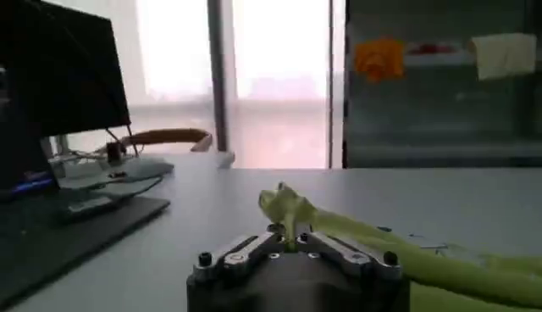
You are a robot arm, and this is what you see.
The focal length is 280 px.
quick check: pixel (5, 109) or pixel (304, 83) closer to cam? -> pixel (5, 109)
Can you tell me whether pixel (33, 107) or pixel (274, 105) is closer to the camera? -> pixel (33, 107)
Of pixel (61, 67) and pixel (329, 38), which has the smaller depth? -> pixel (61, 67)
